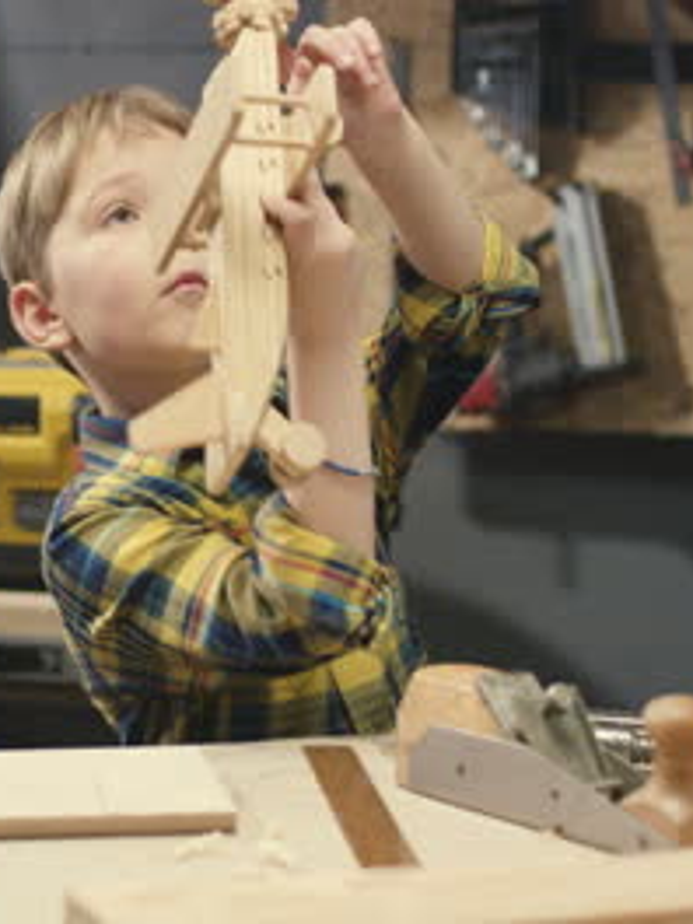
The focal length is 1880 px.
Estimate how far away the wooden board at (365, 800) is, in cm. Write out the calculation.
Edges: (320, 743), (392, 868)
Physical span parallel to the image plane ≈ 10.1 cm
Span in pixels = √((392 - 320)² + (868 - 743)²) = 144 px
Distance = focal length · physical span / span in pixels = 1880 · 10.1 / 144 = 131.9 cm
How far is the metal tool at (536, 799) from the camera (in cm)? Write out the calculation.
Edges: (405, 763), (669, 843)
Physical span parallel to the image plane ≈ 18.7 cm
Span in pixels = √((669 - 405)² + (843 - 763)²) = 276 px
Distance = focal length · physical span / span in pixels = 1880 · 18.7 / 276 = 127.4 cm
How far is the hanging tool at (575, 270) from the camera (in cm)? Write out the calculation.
Edges: (583, 181), (491, 415)
Physical span parallel to the image plane ≈ 39.1 cm
Span in pixels = √((583 - 491)² + (415 - 181)²) = 251 px
Distance = focal length · physical span / span in pixels = 1880 · 39.1 / 251 = 292.9 cm
